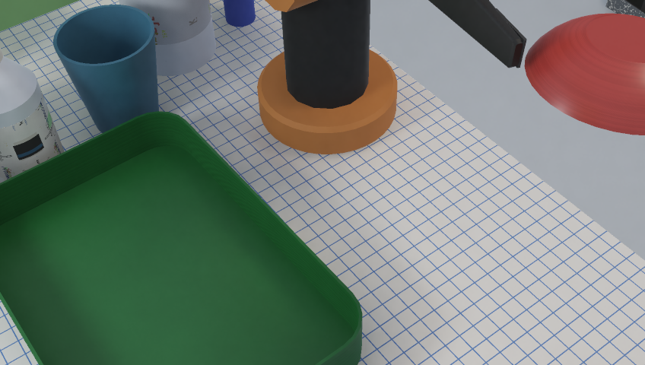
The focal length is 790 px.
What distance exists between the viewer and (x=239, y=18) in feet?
2.812

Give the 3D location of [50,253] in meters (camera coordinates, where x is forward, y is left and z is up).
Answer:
(0.658, 0.226, -0.059)

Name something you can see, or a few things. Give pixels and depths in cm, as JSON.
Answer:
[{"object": "cup", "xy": [117, 80], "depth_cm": 68.9}]

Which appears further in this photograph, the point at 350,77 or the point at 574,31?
the point at 350,77

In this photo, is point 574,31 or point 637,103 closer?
point 637,103

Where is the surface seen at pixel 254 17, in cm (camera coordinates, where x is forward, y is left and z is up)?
(87.0, 7.5, 18.1)

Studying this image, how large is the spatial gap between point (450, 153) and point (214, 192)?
0.218 m

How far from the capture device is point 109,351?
594mm

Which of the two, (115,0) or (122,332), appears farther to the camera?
(115,0)

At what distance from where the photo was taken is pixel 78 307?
621 mm

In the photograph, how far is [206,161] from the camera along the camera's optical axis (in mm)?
703

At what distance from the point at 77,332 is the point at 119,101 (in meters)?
0.215

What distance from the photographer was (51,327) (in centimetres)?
61.0

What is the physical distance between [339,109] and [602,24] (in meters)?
0.344

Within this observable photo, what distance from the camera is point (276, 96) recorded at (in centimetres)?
73.5

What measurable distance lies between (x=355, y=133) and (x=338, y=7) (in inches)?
4.77

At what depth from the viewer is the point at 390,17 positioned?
2245 millimetres

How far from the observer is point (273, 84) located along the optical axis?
74.6 centimetres
